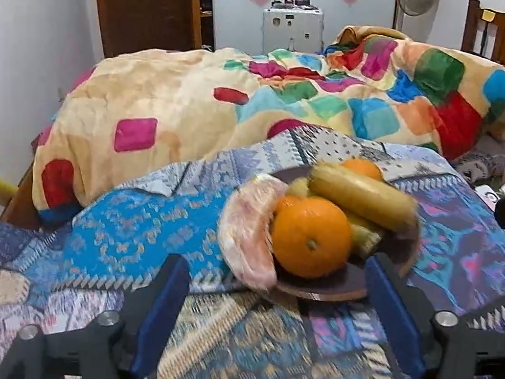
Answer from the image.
1. Quick one: depth of the plate (mm)?
240 mm
2. I need the width of the large orange seen at <311, 232>. Measure in mm.
63 mm
